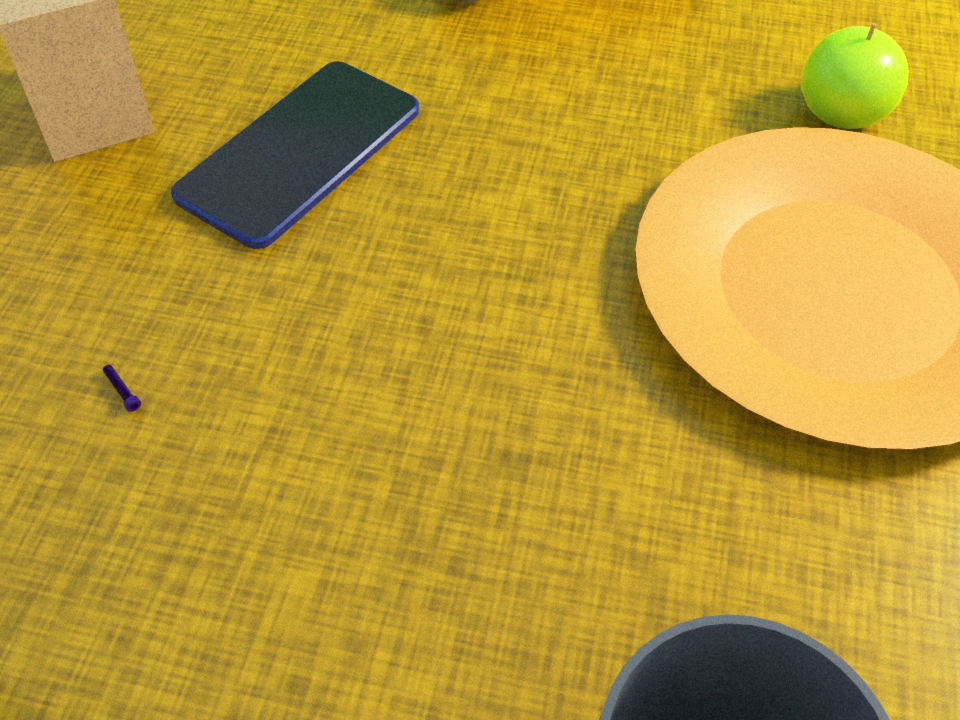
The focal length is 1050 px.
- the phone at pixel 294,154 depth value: 60.3 cm
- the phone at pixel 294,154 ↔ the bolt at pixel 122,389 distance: 17.7 cm
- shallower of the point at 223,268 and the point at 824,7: the point at 223,268
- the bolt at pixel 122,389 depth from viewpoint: 50.6 cm
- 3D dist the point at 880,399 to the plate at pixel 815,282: 8.0 cm
